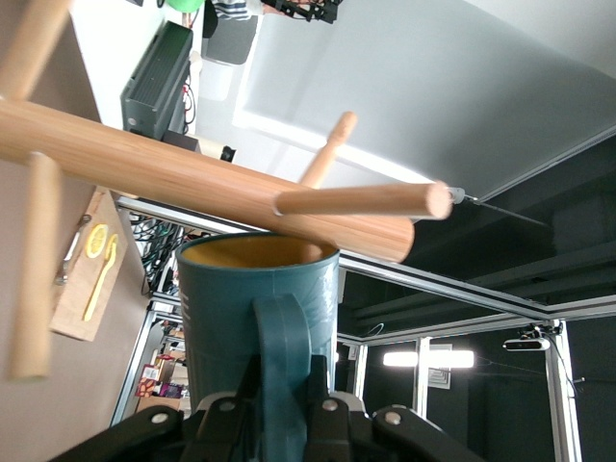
> Pick the nearer of pixel (437, 35) and the thin peg near (356, 201). Use a full sentence.
Depth-wise, of pixel (437, 35) and the thin peg near (356, 201), the nearer is the thin peg near (356, 201).
> If I'm looking through this camera, how far away is pixel (487, 63)? Tell me briefly.
Pixel (487, 63) sits 2.60 m from the camera.
> Give the depth of pixel (111, 243) relative to the camera. Use a full sentence.
From the viewpoint of this photo, pixel (111, 243) is 0.74 m away.
> Guess how far pixel (158, 208) is from the lens. Tell me briefly.
The depth at pixel (158, 208) is 0.75 m.
> What's the difference between how far pixel (442, 113) is and how far pixel (153, 257) is from the camera? Tell me briefly.
Depth-wise, pixel (442, 113) exceeds pixel (153, 257) by 1.62 m.
